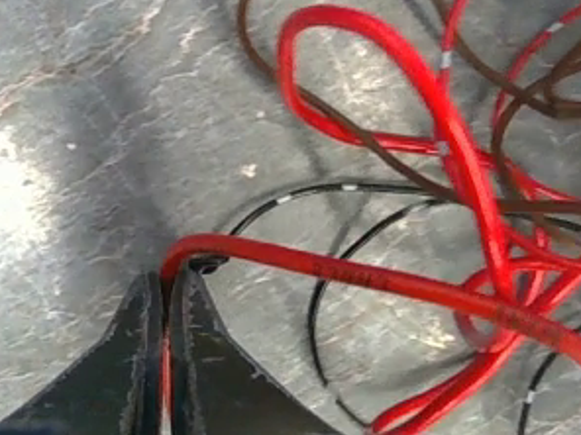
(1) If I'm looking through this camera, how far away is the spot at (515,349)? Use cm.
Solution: roughly 16.7 cm
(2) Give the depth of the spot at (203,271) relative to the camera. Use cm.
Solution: roughly 14.8 cm
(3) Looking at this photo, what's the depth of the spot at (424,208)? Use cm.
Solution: roughly 15.4 cm
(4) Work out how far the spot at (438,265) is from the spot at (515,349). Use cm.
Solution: roughly 2.6 cm
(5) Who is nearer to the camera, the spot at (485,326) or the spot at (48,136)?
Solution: the spot at (48,136)
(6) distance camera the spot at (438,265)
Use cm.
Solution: roughly 15.8 cm
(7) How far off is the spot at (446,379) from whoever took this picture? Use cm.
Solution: roughly 16.6 cm
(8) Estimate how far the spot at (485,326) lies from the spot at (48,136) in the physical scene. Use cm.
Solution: roughly 9.5 cm
